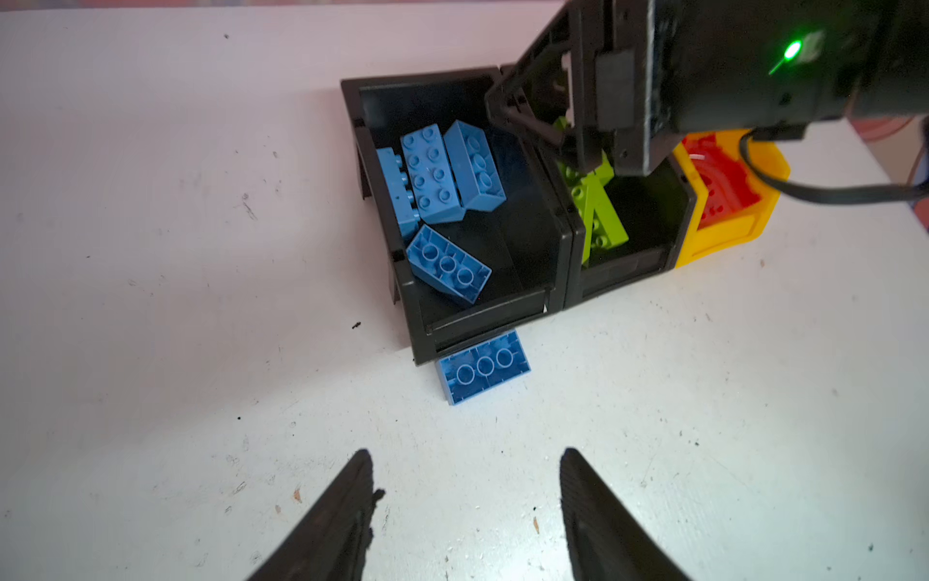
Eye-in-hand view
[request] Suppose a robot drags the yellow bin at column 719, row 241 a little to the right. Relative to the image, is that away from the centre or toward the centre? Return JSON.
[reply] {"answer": "away from the centre"}
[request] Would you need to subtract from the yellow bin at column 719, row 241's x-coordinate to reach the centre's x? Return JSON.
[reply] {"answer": "yes"}
